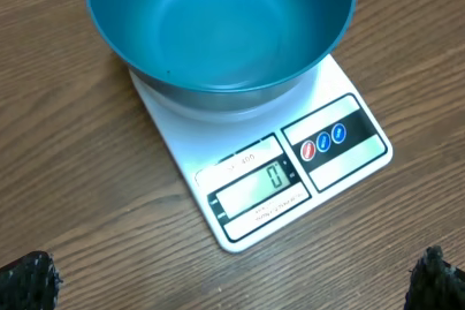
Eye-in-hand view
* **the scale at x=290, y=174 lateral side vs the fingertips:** right
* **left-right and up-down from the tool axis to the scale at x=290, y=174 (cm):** right by 3.7, down by 7.0
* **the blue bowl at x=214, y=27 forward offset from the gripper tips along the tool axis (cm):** 22.7
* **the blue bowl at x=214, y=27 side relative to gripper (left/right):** left
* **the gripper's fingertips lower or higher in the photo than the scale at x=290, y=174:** lower
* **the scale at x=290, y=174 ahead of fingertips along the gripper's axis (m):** 0.165
